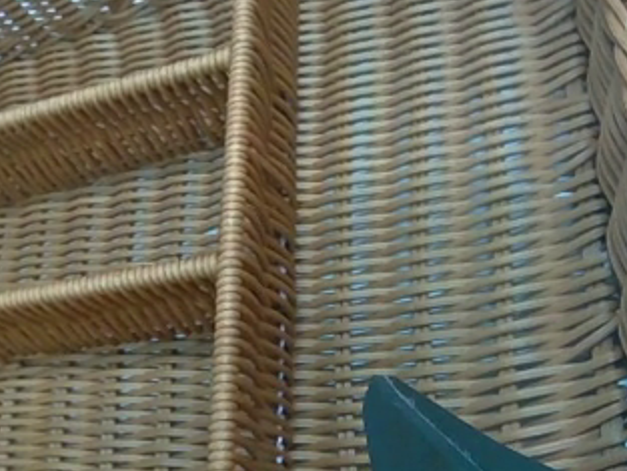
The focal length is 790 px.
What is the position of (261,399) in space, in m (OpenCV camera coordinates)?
(-0.016, 0.051, 0.241)

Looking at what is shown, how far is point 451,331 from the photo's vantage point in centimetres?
26.4

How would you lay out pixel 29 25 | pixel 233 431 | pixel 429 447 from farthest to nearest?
pixel 29 25 → pixel 233 431 → pixel 429 447

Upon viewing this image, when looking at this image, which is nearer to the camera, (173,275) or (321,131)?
(173,275)

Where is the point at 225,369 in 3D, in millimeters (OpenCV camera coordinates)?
(-25, 39, 223)

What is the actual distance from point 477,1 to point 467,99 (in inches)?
1.76

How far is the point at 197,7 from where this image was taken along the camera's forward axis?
37.9 centimetres

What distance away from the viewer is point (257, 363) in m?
0.242

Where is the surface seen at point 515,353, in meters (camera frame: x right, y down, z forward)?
(0.062, 0.037, 0.254)

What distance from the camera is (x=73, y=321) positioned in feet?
0.931

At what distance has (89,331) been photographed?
0.959 feet

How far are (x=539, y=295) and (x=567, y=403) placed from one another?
1.43 inches

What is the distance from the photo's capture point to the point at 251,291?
245 millimetres

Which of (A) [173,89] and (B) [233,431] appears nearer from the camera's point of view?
(B) [233,431]

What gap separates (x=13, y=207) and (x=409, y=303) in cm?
20.4

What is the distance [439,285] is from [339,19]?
131mm

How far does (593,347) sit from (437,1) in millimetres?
154

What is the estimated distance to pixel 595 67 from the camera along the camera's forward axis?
0.267 meters

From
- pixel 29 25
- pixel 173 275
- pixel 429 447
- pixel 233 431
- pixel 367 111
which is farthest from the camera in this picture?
pixel 29 25

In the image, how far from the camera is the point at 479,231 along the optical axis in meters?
0.277

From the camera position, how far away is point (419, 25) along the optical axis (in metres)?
0.326

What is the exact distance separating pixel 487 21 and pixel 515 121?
0.047m

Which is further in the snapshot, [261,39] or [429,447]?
[261,39]
